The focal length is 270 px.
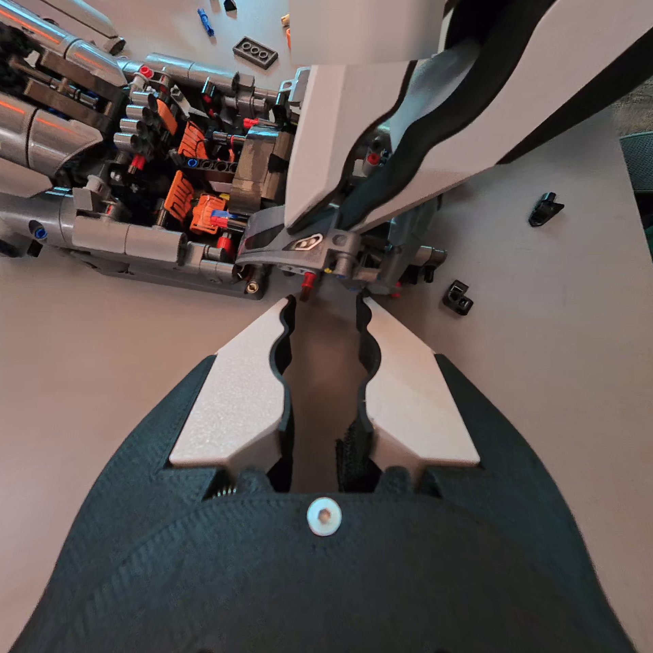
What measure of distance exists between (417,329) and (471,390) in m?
0.083

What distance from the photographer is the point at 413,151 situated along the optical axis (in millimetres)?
84

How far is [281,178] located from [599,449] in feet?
0.705

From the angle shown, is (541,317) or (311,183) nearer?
(311,183)

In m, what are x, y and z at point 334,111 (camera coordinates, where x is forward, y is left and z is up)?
(0.070, -0.002, 0.055)

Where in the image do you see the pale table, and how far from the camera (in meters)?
[123, 353], 0.158 meters

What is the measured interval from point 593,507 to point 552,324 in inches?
3.69

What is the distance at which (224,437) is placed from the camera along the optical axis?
6.7cm

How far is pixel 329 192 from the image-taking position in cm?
8.6

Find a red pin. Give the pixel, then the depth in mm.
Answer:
(308, 282), 126 mm

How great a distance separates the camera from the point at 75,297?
16.6 cm

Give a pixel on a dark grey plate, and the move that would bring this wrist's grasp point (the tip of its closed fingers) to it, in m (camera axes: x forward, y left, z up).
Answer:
[255,52], offset (0.055, 0.054, 0.191)

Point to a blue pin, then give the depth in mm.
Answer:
(205,21), 212 mm

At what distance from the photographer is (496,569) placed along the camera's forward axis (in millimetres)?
43

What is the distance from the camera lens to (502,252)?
17.0cm

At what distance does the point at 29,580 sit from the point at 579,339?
1.018 feet

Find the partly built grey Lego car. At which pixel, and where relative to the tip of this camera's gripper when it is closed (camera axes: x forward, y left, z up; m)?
[106, 233], offset (-0.026, 0.101, 0.027)

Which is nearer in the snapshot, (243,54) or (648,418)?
(648,418)

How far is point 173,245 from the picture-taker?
0.413 ft

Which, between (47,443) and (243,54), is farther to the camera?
(243,54)

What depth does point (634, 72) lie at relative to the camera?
0.233 ft

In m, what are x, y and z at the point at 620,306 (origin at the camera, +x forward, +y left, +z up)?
(0.161, -0.172, 0.011)
